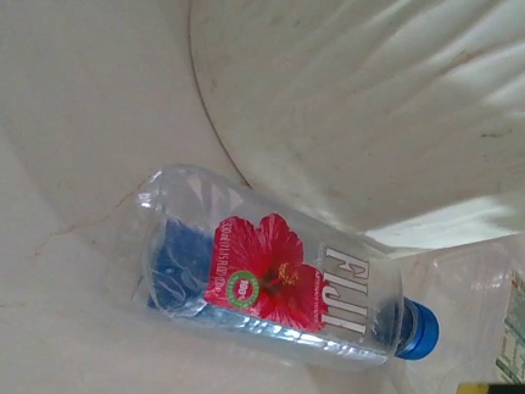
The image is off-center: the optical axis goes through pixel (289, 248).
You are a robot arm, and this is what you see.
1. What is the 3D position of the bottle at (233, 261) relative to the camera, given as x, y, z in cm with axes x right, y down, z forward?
(-2.0, 0.5, 16.8)
